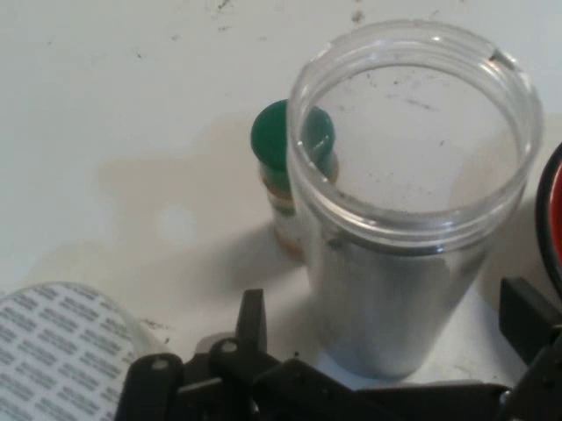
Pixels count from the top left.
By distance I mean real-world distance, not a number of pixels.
The straight-line distance between the spot at (285,53) and the spot at (291,248) is 15.5 cm.
Comparing the spot at (280,253) and the spot at (7,121), the more distant object is the spot at (7,121).
The estimated distance from the spot at (280,253) to the spot at (419,369) is 9.6 cm.
The spot at (342,30) lies at roughly 38.2 cm from the camera.
